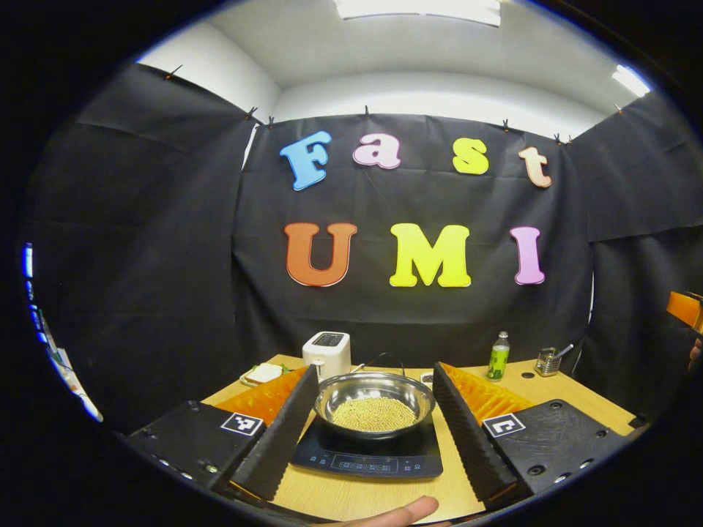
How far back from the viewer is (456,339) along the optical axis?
2.827 feet

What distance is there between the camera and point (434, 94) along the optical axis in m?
1.158

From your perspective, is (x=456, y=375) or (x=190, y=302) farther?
(x=190, y=302)

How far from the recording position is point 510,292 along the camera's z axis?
817mm

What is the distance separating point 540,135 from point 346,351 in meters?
1.638

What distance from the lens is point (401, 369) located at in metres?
0.782

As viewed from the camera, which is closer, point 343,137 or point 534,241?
point 534,241

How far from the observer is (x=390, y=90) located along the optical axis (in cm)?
133.1

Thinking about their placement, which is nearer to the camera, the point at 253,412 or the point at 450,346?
the point at 253,412

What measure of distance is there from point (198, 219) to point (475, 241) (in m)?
1.166

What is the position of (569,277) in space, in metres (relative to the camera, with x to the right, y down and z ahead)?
(0.979, 0.070, 0.718)

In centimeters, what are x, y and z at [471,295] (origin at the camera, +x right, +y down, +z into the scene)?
(49.1, 15.0, 86.7)

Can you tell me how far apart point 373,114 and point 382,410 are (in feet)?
4.529

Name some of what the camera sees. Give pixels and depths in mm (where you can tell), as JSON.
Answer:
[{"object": "black induction cooktop", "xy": [367, 455]}, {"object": "wooden table", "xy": [575, 395]}, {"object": "green bottle", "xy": [499, 356], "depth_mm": 573}, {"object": "metal caddy", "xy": [548, 361], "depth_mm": 515}, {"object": "steel pot", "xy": [374, 402], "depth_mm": 464}, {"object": "white toaster", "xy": [327, 351], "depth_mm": 621}]

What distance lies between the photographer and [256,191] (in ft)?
3.292

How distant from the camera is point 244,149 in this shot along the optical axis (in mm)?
993

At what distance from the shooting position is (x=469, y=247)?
2.913 ft

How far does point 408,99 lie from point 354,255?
52.47 inches
